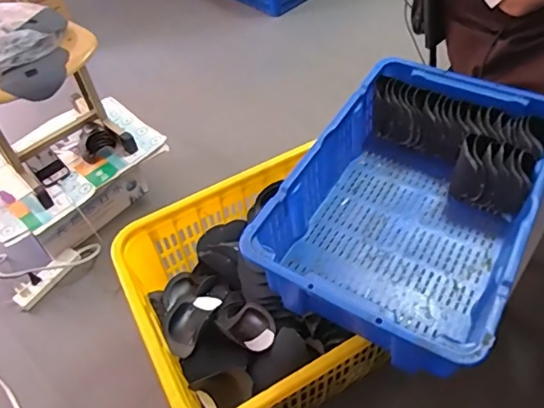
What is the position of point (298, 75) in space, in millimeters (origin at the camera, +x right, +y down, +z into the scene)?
(111, -533, 2042)

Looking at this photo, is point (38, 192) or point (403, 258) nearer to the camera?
point (403, 258)

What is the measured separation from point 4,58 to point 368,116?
885mm

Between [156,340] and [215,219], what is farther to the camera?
[215,219]

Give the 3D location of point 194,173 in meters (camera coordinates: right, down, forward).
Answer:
(-0.289, -0.116, 1.861)

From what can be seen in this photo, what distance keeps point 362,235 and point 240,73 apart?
127.2 centimetres

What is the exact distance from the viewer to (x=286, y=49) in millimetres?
2147

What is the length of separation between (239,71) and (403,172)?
1170 mm

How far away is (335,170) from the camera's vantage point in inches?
45.86

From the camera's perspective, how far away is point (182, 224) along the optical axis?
121.7 cm

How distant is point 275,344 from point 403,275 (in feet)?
0.944

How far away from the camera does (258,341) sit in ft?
3.320

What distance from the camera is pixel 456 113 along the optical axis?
1101mm

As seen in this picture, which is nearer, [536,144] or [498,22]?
[536,144]

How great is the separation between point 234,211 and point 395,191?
1.303ft

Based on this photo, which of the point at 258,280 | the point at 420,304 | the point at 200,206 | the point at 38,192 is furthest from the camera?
the point at 38,192

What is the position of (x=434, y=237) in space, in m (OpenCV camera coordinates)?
(0.344, 0.069, 1.060)

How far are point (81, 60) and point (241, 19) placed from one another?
1257mm

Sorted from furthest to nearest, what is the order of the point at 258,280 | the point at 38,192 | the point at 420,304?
the point at 38,192, the point at 258,280, the point at 420,304

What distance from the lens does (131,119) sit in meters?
1.611

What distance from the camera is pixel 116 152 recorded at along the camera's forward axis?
1526 millimetres

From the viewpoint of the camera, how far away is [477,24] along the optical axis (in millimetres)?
1179

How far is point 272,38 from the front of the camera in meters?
2.209
